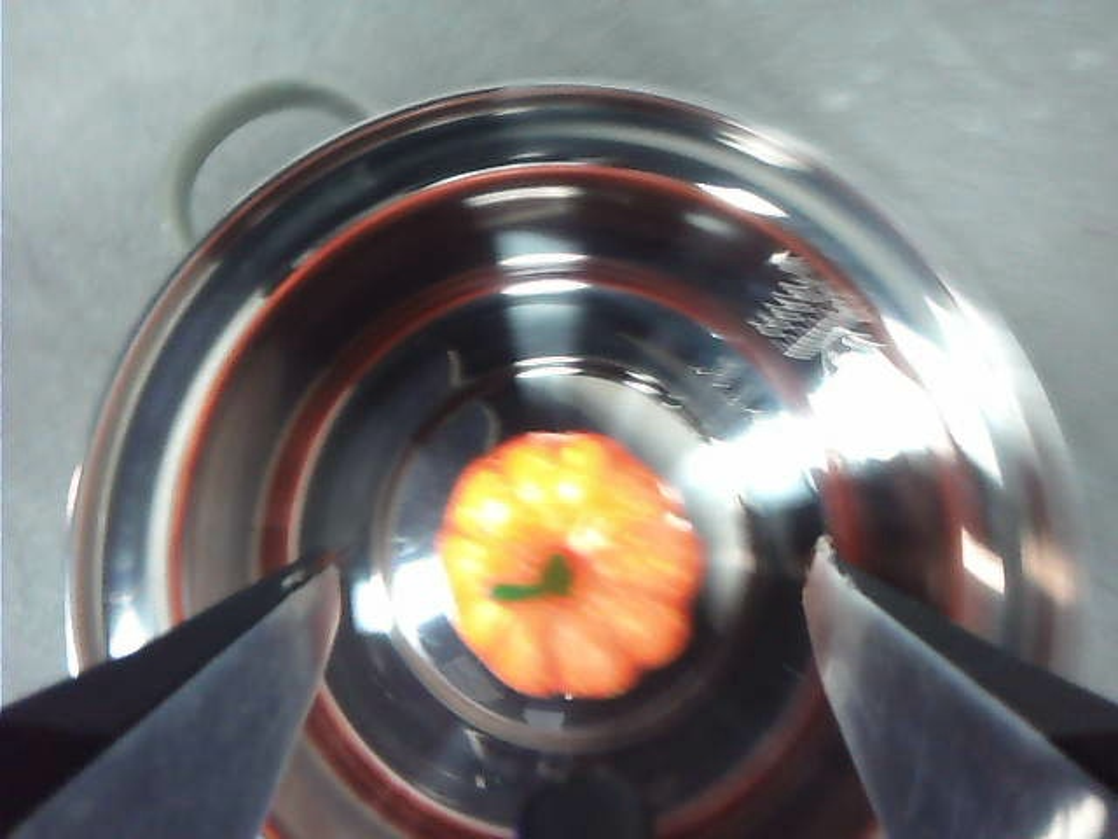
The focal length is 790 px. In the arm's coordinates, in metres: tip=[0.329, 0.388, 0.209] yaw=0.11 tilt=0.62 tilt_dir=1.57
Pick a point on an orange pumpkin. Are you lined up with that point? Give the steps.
Orange pumpkin: at (570, 560)
Where the gripper would land if lowered vertically: (545, 584)
Offset right in the picture ≈ 0.006 m
Offset up in the picture ≈ 0.007 m
Picture right, in the arm's axes = (cos(yaw), sin(yaw)) = (cos(0.11), sin(0.11)) = (0.994, 0.110)
Picture up, in the arm's axes = (-sin(yaw), cos(yaw)) = (-0.110, 0.994)
Move = offset right × picture right + offset up × picture up = 0.006 × (0.994, 0.110) + 0.007 × (-0.110, 0.994) = (0.005, 0.008) m
Target = tip + move = (0.329, 0.388) + (0.005, 0.008) = (0.334, 0.396) m
Distance to move = √(0.005² + 0.008²) = 0.009 m
Lined up (within 0.02 m)? 0.009 < 0.02, so yes
